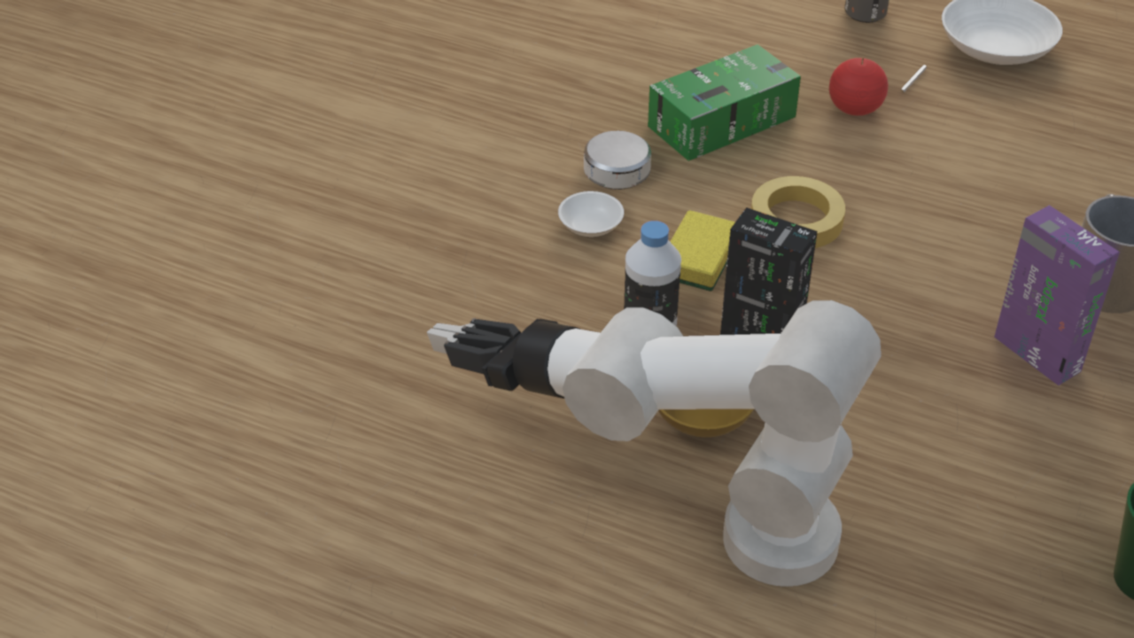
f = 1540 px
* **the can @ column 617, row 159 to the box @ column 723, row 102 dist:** 0.16 metres.
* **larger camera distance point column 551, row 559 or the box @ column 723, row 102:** The box @ column 723, row 102.
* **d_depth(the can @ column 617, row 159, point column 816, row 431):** 0.59 metres.
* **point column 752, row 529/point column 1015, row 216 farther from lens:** Point column 1015, row 216.
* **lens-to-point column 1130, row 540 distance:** 1.43 metres.
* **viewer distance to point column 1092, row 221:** 1.78 metres.
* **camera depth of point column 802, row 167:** 1.97 metres.
